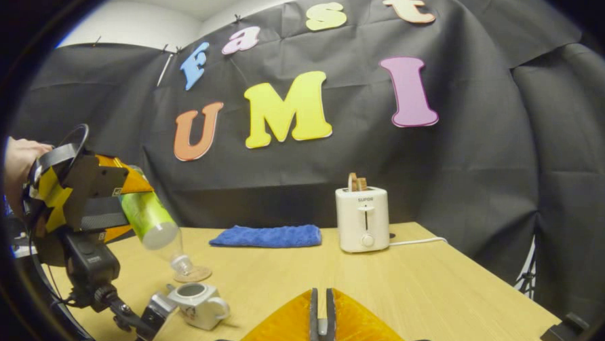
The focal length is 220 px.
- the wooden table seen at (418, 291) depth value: 250 mm
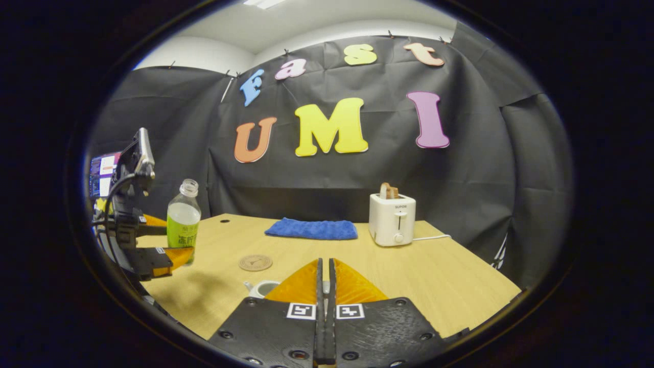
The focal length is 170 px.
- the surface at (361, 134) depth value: 685 mm
